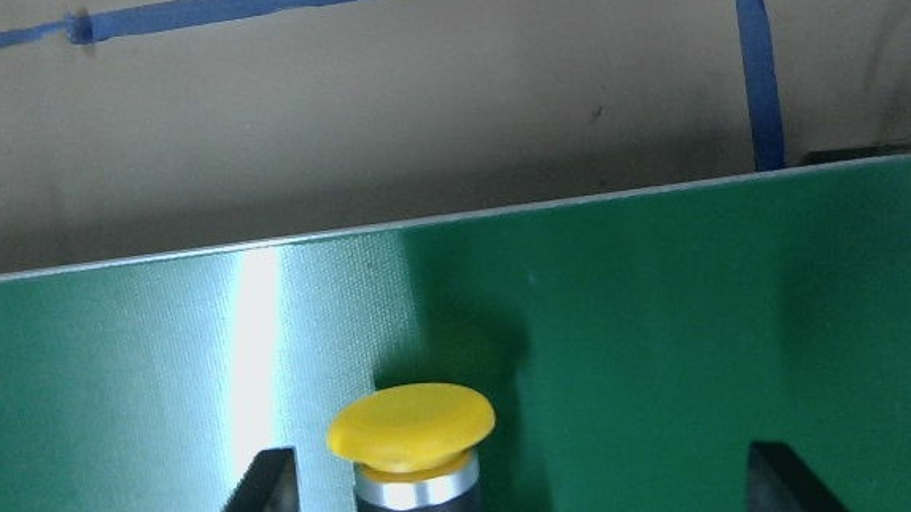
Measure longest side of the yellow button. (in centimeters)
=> 3.8 cm, roughly.
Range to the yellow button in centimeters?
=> 16.7 cm from the camera.
